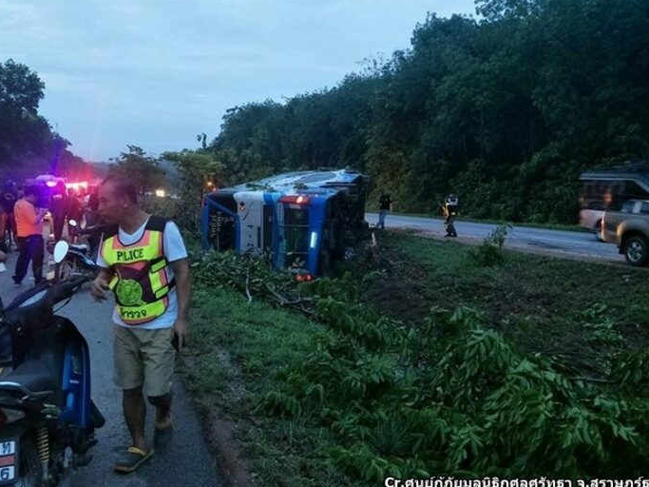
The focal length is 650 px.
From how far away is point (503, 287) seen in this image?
13.2 meters

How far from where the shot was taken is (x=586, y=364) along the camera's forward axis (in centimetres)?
579

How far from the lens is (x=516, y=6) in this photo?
1822 inches

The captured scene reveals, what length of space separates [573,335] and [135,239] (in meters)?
7.21

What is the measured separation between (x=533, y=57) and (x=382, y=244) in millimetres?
25380

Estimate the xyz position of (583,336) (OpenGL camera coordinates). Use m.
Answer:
(3.75, -1.34, -9.58)

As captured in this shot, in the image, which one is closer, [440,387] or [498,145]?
[440,387]

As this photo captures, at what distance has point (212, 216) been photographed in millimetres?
14653

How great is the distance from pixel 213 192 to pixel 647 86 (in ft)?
93.7

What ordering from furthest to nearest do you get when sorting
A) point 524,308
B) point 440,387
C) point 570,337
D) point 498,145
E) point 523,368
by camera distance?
point 498,145 → point 524,308 → point 570,337 → point 440,387 → point 523,368

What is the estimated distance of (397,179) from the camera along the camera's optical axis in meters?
58.5

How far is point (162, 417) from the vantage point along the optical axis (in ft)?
14.6

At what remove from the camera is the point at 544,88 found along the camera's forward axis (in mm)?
37828

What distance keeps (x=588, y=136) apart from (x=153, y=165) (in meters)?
25.0

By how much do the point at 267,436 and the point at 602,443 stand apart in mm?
2091

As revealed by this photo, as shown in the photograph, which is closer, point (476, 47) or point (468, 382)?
point (468, 382)

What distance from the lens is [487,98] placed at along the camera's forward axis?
1672 inches

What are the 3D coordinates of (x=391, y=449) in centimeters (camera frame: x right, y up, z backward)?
(43, -133, -425)

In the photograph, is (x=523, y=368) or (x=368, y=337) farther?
(x=368, y=337)

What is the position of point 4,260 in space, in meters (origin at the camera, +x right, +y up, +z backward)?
(-2.93, -0.15, -5.85)

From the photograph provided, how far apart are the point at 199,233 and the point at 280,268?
574cm

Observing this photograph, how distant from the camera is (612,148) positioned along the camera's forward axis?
34.9m

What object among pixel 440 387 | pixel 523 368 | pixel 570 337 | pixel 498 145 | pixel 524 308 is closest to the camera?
pixel 523 368
